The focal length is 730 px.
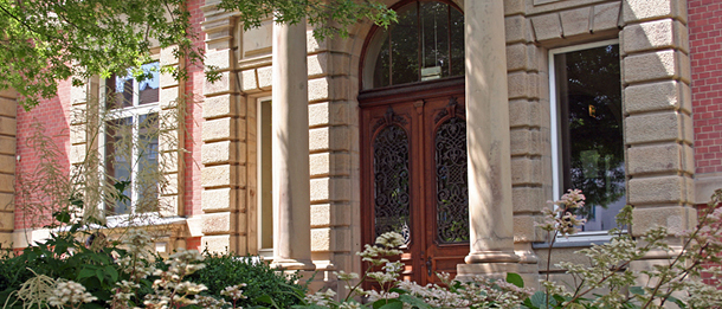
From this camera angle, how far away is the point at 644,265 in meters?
8.44

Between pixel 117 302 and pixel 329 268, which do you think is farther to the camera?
pixel 329 268

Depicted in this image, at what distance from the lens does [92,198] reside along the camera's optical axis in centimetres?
529

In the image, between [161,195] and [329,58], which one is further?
[329,58]

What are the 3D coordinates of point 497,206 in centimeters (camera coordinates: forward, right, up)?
(854, 160, -61)

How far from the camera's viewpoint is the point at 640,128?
8.84 metres

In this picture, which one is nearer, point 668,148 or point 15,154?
point 668,148

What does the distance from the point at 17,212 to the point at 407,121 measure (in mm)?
9484

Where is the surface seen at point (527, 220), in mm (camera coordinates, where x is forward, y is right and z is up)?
(9500, 2168, -864)

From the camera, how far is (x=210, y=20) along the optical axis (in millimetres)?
12734

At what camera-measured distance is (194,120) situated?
12.6 meters

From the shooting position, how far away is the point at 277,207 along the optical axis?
381 inches

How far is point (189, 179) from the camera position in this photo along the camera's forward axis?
13094 millimetres

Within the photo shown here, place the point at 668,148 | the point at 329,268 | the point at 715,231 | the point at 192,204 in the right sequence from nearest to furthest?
1. the point at 715,231
2. the point at 668,148
3. the point at 329,268
4. the point at 192,204

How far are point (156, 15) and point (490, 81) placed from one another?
451 cm

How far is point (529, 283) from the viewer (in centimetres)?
893

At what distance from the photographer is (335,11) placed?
8.94 m

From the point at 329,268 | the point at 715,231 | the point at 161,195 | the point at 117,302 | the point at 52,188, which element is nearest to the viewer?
the point at 715,231

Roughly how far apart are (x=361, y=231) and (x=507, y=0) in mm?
4081

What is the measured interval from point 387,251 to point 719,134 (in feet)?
23.4

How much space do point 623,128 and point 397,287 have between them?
637 cm

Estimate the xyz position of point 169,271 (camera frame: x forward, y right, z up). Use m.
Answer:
(2.30, -0.60, -0.37)

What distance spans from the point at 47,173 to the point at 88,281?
77.1 inches
